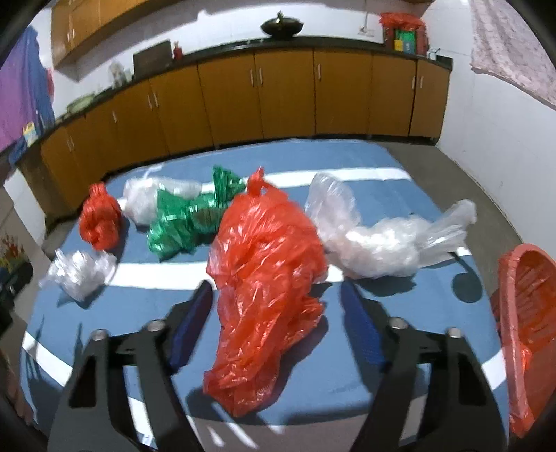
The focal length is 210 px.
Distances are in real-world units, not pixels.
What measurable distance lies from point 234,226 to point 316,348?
9.3cm

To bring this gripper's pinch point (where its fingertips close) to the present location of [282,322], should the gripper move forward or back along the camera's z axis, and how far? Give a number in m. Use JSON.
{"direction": "back", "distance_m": 0.032}

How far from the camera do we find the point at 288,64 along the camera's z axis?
42.37 inches

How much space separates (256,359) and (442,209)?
1.215 meters

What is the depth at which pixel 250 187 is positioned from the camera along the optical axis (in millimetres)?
139

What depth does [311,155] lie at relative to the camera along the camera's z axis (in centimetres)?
30.6

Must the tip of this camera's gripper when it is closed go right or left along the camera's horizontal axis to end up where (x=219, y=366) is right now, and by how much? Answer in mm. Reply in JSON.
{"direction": "left", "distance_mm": 30}

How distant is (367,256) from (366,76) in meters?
1.522

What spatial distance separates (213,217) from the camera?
0.639 feet

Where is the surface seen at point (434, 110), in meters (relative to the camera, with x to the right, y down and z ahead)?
(1.269, -0.947, 1.201)

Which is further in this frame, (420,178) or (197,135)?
(197,135)

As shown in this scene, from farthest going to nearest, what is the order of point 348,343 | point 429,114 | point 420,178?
point 429,114, point 420,178, point 348,343

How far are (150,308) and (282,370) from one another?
0.387ft

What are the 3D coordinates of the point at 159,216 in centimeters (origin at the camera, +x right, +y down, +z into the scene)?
(-11.6, -1.0, 18.6)

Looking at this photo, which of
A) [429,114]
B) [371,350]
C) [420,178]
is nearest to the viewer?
[371,350]

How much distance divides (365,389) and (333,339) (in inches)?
1.68

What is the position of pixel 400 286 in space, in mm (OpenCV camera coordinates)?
(97, 48, 146)

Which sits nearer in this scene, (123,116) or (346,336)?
(346,336)

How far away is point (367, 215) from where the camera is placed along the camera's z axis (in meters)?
0.204

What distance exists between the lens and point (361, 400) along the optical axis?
0.091 m

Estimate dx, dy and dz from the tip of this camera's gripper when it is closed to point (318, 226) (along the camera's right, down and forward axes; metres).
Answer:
(0.029, -0.036, 0.032)

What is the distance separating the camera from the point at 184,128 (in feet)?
4.412

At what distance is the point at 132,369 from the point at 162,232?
12.7 centimetres

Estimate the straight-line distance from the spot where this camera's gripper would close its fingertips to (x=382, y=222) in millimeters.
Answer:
87

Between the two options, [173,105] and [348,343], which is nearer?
[348,343]

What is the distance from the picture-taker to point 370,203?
0.711 ft

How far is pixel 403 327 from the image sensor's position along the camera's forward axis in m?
0.067
